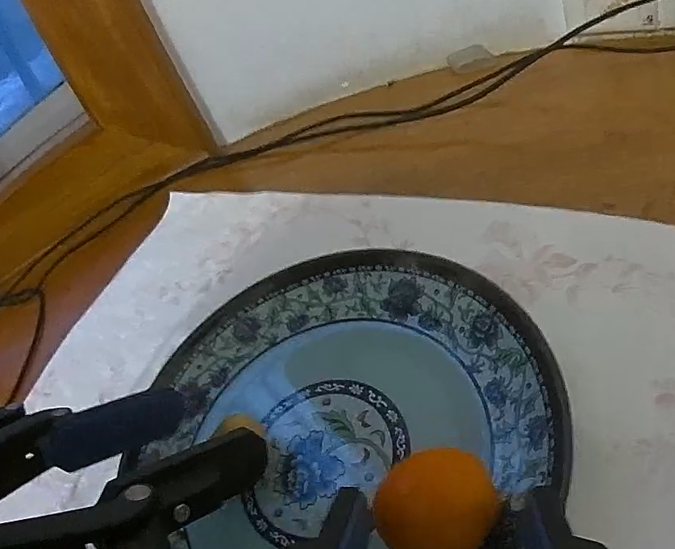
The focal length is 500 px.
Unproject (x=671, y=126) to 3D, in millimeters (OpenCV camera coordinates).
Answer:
(197, -104, 251)

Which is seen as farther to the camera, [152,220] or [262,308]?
[152,220]

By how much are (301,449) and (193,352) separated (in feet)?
0.24

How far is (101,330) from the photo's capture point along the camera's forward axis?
0.31 metres

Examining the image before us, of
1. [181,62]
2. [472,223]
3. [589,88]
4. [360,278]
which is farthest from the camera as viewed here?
[181,62]

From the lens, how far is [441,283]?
7.49 inches

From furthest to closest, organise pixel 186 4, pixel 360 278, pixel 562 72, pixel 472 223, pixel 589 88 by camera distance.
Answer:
pixel 186 4, pixel 562 72, pixel 589 88, pixel 472 223, pixel 360 278

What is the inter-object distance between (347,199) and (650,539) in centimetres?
24.2

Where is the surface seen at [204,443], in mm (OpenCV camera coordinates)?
(-40, 46, 136)

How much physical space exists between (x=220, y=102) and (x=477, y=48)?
0.23 meters

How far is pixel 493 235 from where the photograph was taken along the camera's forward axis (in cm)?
22.6

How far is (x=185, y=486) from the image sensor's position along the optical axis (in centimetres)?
12.3

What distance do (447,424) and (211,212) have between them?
25.4cm

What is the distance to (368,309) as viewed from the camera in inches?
8.11

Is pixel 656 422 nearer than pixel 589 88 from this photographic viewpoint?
Yes

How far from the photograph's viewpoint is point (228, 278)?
0.28 metres

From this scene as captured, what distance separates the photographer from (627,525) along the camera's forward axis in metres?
0.11

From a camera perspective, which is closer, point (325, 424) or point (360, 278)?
point (325, 424)

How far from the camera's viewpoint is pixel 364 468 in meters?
0.16

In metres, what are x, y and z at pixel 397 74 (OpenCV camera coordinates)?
(0.045, -0.180, 0.420)

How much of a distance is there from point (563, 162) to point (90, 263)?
0.38 meters

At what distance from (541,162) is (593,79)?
0.403 feet

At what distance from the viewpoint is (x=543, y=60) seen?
364 mm
